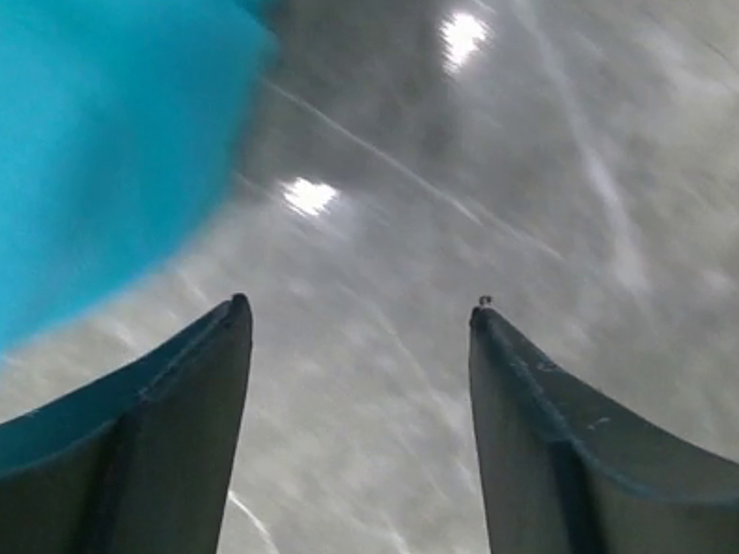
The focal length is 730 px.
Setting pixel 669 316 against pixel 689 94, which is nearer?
pixel 689 94

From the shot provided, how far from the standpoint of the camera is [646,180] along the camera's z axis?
17.7 centimetres

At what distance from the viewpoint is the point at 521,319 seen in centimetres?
19.8

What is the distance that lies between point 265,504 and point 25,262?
0.343 feet

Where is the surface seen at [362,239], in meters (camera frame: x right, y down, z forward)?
(-0.002, -0.009, 0.182)

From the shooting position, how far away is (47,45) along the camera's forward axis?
0.491 feet

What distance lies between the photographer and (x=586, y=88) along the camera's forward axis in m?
0.164

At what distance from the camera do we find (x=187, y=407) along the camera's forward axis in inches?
4.18

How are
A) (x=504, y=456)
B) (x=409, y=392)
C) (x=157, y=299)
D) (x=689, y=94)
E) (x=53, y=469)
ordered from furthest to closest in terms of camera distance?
(x=409, y=392) → (x=157, y=299) → (x=689, y=94) → (x=504, y=456) → (x=53, y=469)

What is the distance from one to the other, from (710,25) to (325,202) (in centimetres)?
9.7

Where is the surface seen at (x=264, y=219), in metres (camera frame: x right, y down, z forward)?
(-0.025, -0.014, 0.178)

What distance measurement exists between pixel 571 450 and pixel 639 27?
115 mm

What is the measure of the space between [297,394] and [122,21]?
10.8 centimetres

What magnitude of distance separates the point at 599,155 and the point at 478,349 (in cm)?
6.6

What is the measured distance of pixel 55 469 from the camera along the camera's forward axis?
6.8 cm

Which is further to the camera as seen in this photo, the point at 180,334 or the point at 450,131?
the point at 450,131

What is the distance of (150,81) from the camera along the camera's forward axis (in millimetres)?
155

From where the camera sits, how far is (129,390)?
97 mm

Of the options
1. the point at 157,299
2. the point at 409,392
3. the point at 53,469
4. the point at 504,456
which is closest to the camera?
the point at 53,469

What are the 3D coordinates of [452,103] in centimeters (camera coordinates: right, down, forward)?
(1.9, -4.0, 16.4)

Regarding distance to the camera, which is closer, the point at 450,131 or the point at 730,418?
the point at 450,131

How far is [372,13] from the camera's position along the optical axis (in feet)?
0.503

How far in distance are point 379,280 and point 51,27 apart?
95mm
